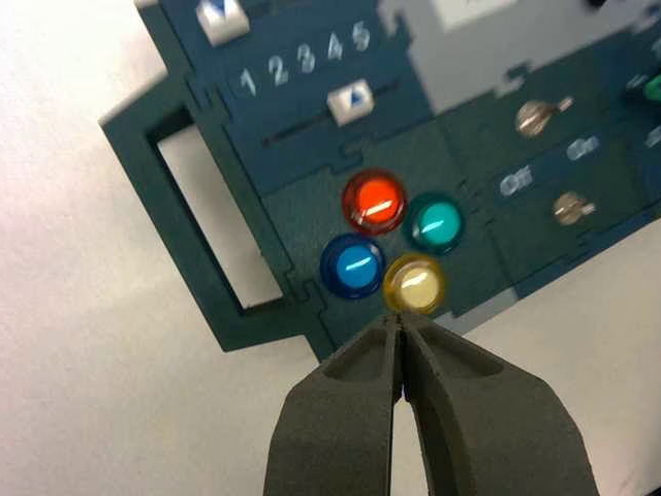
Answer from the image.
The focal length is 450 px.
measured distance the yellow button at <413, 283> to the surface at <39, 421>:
24.4 centimeters
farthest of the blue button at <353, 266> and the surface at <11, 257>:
the surface at <11, 257>
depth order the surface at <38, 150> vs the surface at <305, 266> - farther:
the surface at <38, 150>
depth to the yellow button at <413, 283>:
22.0 centimeters
